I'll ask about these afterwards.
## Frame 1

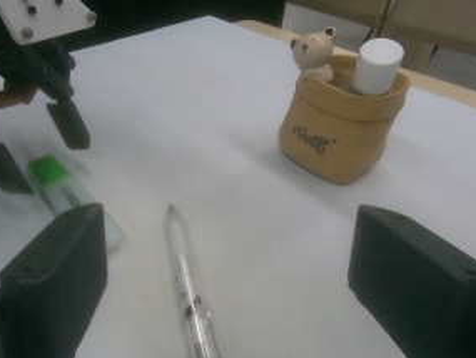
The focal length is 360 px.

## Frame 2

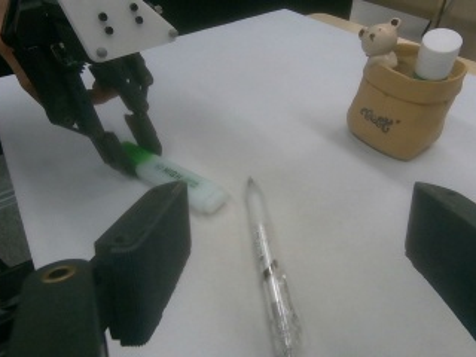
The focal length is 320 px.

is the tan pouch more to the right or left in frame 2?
right
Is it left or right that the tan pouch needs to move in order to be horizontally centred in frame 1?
left
